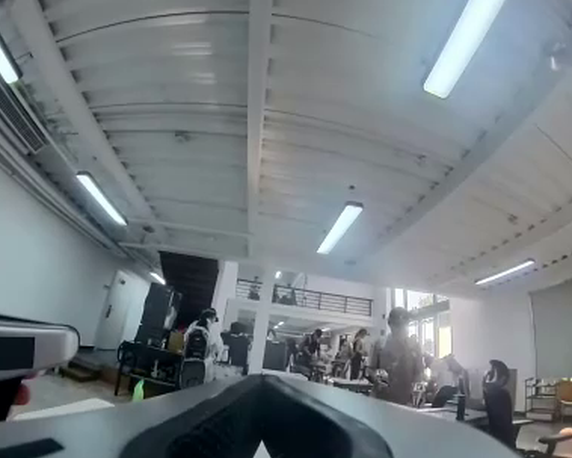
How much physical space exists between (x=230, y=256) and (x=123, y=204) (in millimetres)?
2019

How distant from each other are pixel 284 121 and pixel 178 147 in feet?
3.595

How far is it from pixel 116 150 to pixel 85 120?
1.698 feet

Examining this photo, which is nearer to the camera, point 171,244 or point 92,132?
point 92,132

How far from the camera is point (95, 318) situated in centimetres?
371.3

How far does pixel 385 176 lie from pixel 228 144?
1562 millimetres

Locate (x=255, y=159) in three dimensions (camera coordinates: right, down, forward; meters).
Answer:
(-0.264, -0.628, 2.026)

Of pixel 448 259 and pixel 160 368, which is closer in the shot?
pixel 160 368

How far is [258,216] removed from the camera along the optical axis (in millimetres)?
3170

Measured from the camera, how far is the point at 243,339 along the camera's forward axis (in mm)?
3581

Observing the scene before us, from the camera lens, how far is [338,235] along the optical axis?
2.700 m

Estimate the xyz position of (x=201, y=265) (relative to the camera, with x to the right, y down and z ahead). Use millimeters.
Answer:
(-1685, 701, 4296)

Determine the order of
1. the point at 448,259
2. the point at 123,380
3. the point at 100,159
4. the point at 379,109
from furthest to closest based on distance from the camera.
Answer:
1. the point at 448,259
2. the point at 123,380
3. the point at 100,159
4. the point at 379,109

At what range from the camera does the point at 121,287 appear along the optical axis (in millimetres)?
4647

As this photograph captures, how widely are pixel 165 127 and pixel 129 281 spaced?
4754 millimetres

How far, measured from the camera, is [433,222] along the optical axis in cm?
274.9

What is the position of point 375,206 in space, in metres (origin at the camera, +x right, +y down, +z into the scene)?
(1.056, -0.283, 2.661)

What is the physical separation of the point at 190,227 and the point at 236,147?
1.757 m

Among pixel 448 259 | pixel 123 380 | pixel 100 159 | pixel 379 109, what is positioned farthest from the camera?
pixel 448 259

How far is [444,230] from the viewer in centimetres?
284.1

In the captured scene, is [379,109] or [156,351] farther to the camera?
[156,351]

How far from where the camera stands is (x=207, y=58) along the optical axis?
4.598 ft

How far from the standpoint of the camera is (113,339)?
423.3 centimetres
